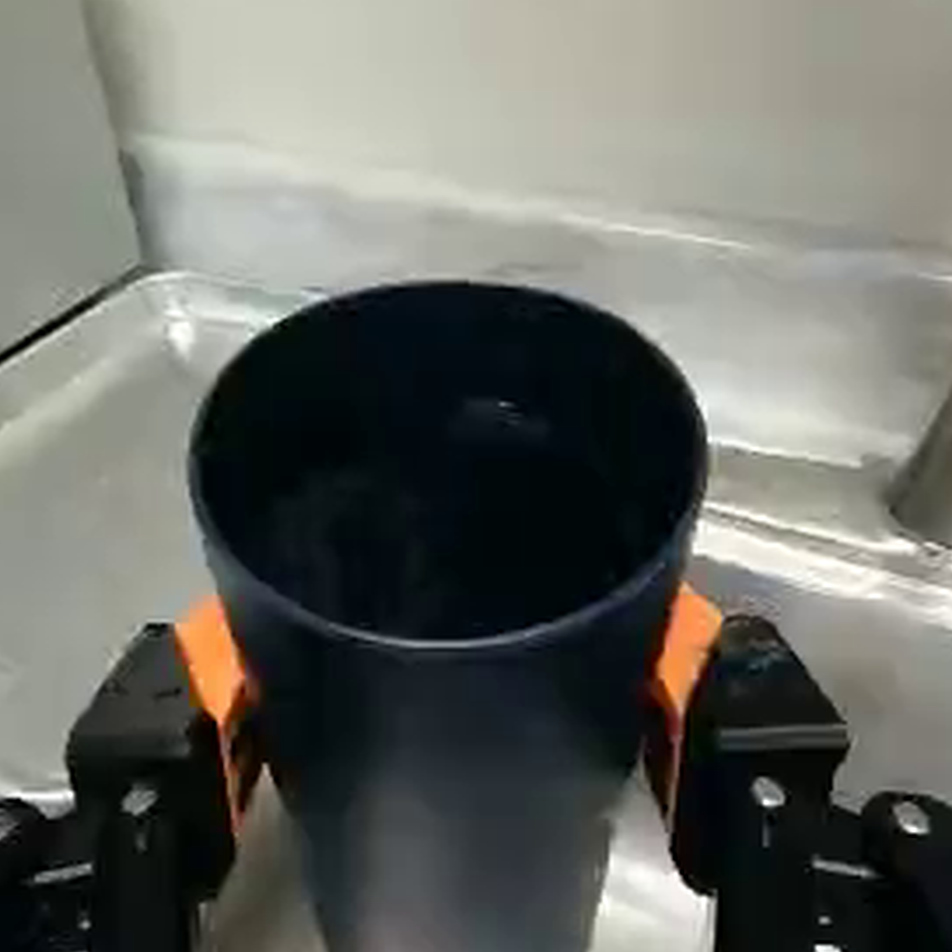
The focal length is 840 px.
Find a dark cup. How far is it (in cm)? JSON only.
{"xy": [449, 477], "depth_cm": 18.1}
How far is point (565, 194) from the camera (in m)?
0.473
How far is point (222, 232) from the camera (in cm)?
55.2
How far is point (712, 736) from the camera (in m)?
0.126
